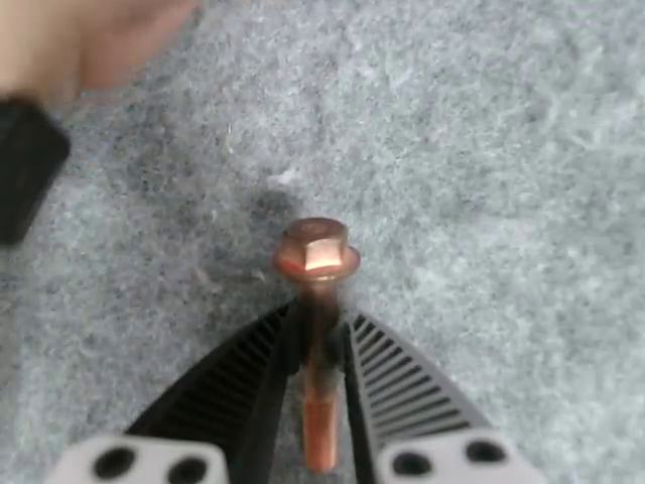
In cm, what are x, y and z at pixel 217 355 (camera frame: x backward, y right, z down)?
(-10.8, -2.5, 2.7)

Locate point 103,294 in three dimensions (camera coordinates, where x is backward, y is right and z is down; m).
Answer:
(-0.147, -0.070, 0.017)

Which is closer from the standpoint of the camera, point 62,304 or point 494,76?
point 494,76

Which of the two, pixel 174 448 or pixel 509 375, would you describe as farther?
pixel 509 375

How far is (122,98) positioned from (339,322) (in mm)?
103

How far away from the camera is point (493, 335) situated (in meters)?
0.123

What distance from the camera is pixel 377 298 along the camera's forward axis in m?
0.130

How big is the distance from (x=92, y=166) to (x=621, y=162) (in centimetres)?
15.8

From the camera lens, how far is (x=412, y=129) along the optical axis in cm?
13.1

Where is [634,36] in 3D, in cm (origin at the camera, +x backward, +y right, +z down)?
(-12.2, 8.4, -5.5)

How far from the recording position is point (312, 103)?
0.450 ft

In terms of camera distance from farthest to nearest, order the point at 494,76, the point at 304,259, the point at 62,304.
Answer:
the point at 62,304 → the point at 494,76 → the point at 304,259

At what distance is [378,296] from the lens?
130 mm

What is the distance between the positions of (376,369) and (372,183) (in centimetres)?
5.5

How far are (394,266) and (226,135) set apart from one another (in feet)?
0.215

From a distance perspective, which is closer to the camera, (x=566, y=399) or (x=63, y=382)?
(x=566, y=399)

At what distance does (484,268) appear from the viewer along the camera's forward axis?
0.409ft

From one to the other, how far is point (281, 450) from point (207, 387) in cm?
4.9

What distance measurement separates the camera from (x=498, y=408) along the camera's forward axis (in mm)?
120

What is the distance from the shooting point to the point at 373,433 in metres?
0.083

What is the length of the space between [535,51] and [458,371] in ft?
0.296

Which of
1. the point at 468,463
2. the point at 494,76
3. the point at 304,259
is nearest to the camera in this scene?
the point at 468,463

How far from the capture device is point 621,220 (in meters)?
0.119
